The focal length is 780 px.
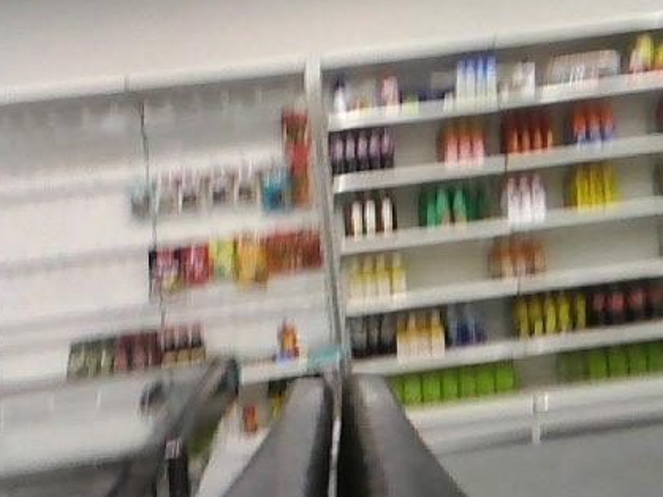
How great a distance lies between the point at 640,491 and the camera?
10.070ft

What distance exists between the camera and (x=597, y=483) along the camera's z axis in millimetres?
3233

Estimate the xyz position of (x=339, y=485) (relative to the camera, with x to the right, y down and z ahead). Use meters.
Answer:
(0.001, 0.035, 0.115)

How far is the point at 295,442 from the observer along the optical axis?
0.095 meters

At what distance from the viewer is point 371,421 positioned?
10.2 centimetres

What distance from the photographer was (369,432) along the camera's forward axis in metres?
0.099

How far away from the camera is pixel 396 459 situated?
0.302ft

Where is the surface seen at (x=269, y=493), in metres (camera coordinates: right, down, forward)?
(-0.007, 0.026, 0.084)

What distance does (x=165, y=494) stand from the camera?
0.957 meters

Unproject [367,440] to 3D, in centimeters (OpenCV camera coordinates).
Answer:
(0.5, 2.4, 9.8)

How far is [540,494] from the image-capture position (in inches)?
124.87

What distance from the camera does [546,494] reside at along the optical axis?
3.163 m
